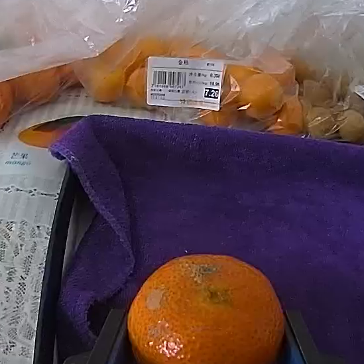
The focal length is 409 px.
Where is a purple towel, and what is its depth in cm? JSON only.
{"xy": [345, 221], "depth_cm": 25.1}
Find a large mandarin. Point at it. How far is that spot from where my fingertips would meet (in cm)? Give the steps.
Where the fingertips would meet: at (204, 322), depth ≈ 13.1 cm
Large mandarin: at (206, 330), depth ≈ 9.5 cm
Forward = object depth − fingertip depth = 9.5 − 13.1 = -3.6 cm
Right of the fingertips ≈ 0.1 cm
Down from the fingertips ≈ -0.7 cm
Total distance = √(forward² + right² + down²) = √((-3.6)² + 0.1² + (-0.7)²) = 3.7 cm
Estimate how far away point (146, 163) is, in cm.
23.2
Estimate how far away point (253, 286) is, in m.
0.106
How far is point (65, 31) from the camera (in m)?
0.164
